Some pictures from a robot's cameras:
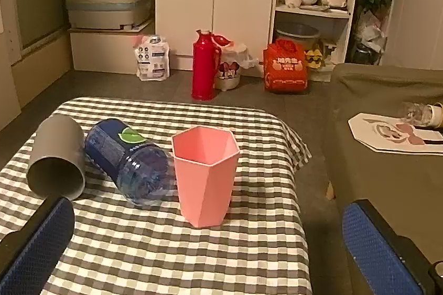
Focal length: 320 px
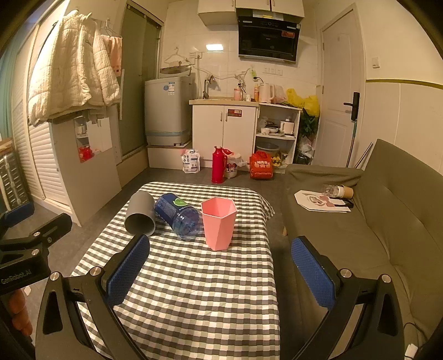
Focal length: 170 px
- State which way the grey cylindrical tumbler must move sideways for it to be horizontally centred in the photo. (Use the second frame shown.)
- right
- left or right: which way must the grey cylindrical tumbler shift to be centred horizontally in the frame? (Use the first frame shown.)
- right
